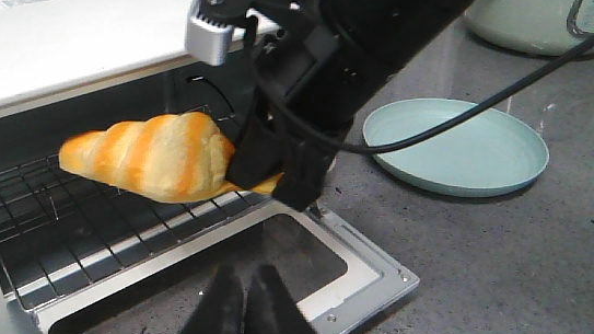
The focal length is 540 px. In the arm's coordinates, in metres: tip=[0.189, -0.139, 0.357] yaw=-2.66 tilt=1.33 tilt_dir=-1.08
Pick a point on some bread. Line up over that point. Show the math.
Bread: at (170, 157)
Going straight down, the gripper lands: below the picture
Offset right in the picture: about -0.046 m
Offset up in the picture: about 0.200 m
Picture right, in the arm's axes = (cos(yaw), sin(yaw)) = (cos(-2.66), sin(-2.66)) = (-0.886, -0.463)
Picture up, in the arm's axes = (-sin(yaw), cos(yaw)) = (0.463, -0.886)
Move = offset right * picture right + offset up * picture up = -0.046 * (-0.886, -0.463) + 0.200 * (0.463, -0.886) = (0.133, -0.156) m
Target = tip + move = (0.189, -0.139) + (0.133, -0.156) = (0.322, -0.295) m
Length of the move = sqrt(0.133^2 + (-0.156)^2) = 0.205 m
Lined up before the move (within 0.02 m)? 0.205 >= 0.02, so no
